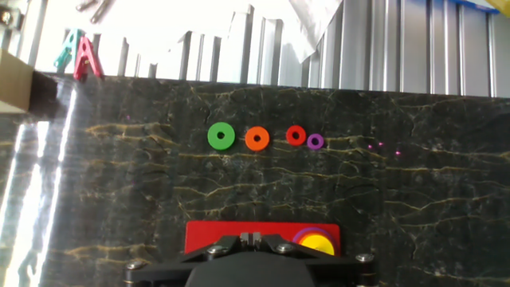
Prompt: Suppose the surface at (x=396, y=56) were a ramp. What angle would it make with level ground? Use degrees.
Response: 0

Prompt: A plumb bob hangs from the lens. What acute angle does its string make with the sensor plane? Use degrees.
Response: 80

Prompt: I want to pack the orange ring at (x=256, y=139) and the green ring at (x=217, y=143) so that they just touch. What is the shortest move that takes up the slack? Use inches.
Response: 0.5

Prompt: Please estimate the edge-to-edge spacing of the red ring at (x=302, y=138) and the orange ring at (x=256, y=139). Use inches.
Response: 0.8

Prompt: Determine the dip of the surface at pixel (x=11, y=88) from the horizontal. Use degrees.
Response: 90

